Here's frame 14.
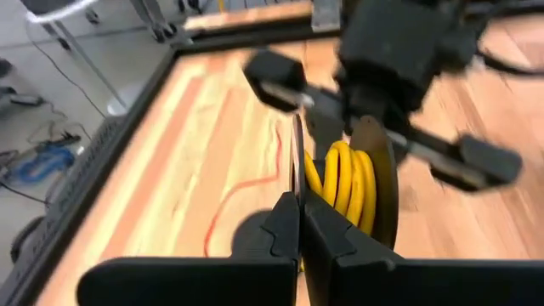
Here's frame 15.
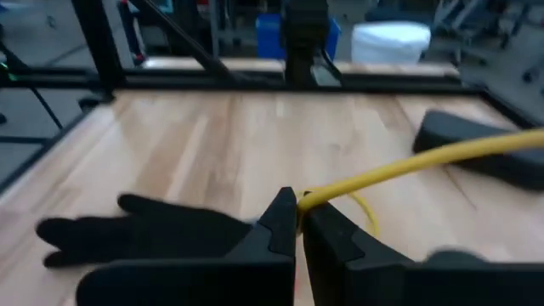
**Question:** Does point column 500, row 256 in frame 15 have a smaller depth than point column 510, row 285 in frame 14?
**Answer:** No.

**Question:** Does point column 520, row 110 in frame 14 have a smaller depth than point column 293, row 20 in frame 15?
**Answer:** Yes.

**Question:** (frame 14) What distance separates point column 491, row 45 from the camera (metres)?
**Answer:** 0.401

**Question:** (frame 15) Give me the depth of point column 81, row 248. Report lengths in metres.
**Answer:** 0.234

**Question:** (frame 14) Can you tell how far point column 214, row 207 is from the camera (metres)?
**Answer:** 0.327

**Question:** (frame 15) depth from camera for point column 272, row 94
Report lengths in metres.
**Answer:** 0.521

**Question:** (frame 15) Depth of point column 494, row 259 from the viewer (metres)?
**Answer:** 0.256

